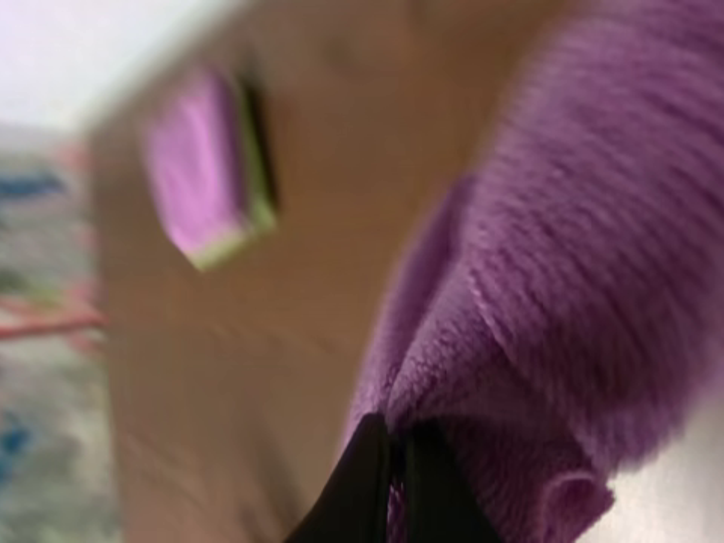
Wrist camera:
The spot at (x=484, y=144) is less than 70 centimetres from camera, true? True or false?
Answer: true
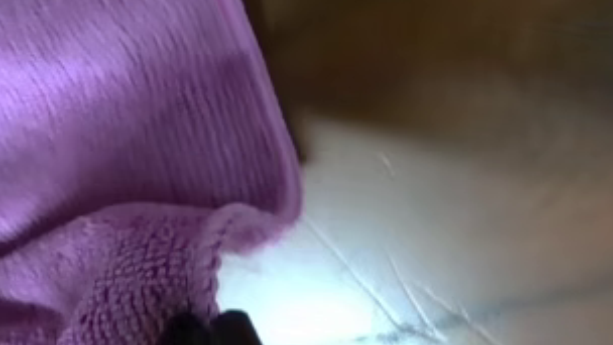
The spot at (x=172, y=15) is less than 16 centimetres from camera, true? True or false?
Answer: true
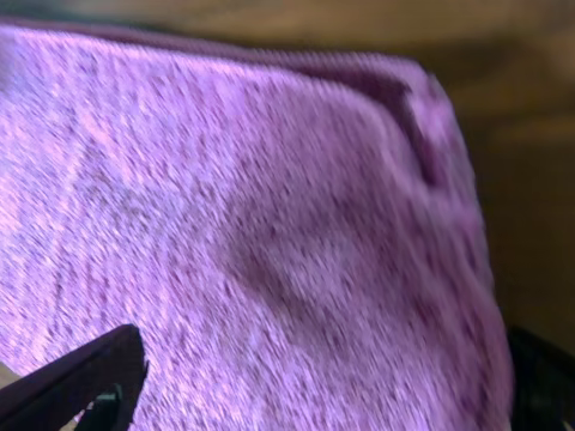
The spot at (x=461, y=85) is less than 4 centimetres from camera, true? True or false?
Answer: false
